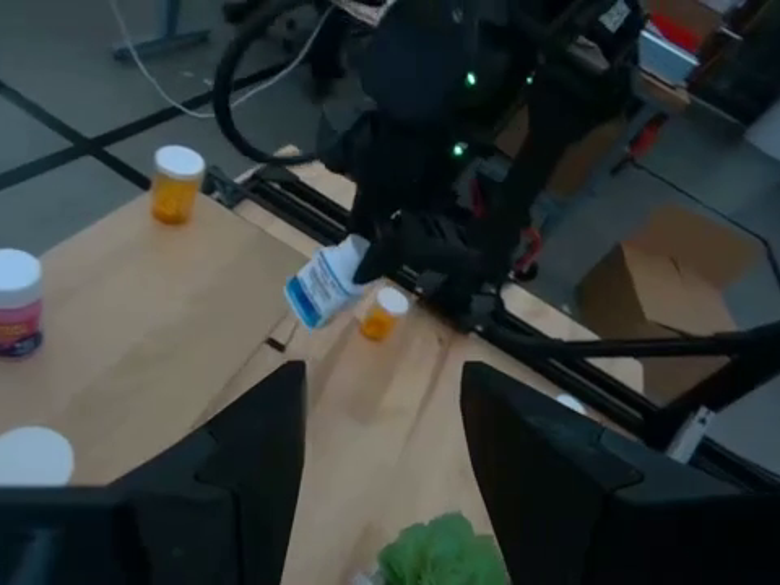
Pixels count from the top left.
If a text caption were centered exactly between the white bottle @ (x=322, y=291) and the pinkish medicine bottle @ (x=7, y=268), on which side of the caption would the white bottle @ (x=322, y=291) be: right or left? Right
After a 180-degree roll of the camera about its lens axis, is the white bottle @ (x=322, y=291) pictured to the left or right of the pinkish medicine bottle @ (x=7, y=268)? Left
